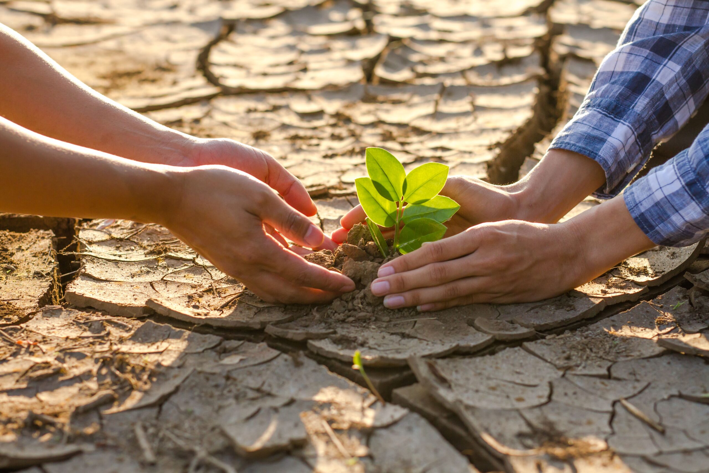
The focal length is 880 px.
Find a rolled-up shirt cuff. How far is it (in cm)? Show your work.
Pixel: (608, 141)
Edge pixels: (578, 108), (637, 173)
Apparent size = sqrt((637 - 578)^2 + (173 - 108)^2) = 88 px
Physical size ≈ 7.8 cm
Distance from the camera = focal length * physical size / apparent size = 880 * 7.8 / 88 = 78.0 cm
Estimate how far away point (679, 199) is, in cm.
66.8
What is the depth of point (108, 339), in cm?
66.7
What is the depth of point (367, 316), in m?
0.69
